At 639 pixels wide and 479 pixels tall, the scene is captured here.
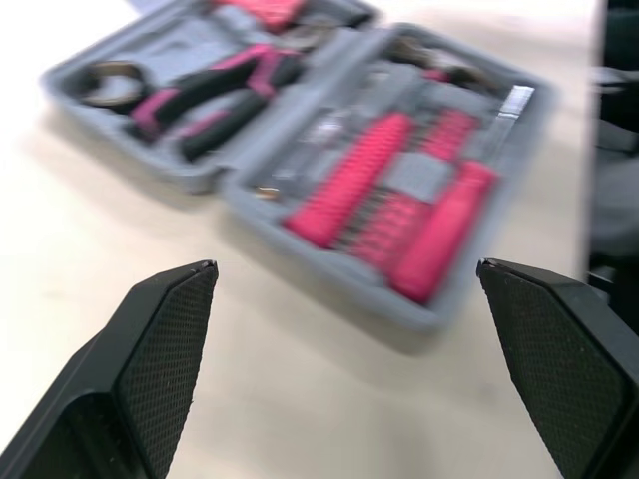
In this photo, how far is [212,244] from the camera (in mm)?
181

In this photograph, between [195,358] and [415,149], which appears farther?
[415,149]

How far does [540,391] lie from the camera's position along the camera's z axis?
7.4cm

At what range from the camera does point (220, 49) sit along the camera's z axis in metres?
0.24

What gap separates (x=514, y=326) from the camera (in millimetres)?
84

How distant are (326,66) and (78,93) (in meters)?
0.14

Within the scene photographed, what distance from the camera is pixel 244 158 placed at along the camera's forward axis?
19.2 centimetres

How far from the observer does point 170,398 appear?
7.1 cm

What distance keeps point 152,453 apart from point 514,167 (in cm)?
19.6

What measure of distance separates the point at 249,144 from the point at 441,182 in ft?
0.32

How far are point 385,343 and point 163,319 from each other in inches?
4.09

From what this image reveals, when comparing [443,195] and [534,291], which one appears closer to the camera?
[534,291]

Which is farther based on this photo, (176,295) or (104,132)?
(104,132)

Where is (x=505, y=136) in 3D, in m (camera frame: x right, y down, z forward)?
(0.103, -0.056, 0.210)

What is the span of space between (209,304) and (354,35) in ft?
0.73

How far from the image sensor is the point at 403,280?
0.16m

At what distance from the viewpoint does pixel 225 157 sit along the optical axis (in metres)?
0.19

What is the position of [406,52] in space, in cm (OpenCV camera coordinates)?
(5.9, -12.0, 25.1)

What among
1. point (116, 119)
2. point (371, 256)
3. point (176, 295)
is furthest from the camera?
point (116, 119)

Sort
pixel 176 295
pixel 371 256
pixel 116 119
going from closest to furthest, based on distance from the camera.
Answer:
pixel 176 295 < pixel 371 256 < pixel 116 119

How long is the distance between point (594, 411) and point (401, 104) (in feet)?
0.61

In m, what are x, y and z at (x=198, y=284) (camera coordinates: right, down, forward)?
(-0.026, 0.010, 0.088)

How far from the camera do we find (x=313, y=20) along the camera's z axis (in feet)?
0.87
